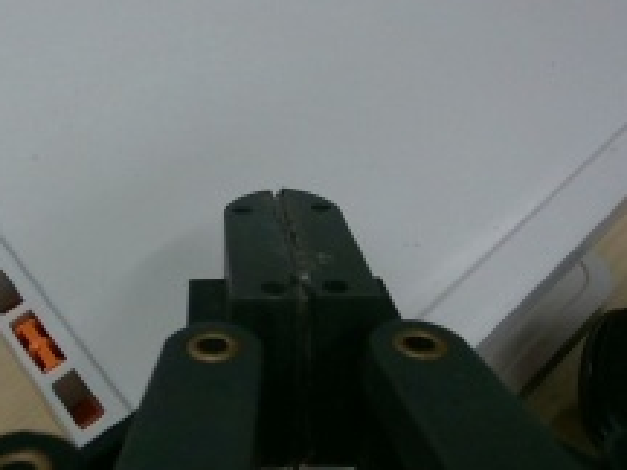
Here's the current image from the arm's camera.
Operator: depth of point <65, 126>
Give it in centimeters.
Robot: 13.7 cm
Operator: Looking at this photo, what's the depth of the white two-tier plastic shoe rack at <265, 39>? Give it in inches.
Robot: 6.3 in
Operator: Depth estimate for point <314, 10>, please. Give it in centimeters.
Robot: 16.7 cm
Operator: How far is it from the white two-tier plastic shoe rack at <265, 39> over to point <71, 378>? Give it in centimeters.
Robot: 9.8 cm
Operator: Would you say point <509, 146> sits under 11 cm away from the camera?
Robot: nope
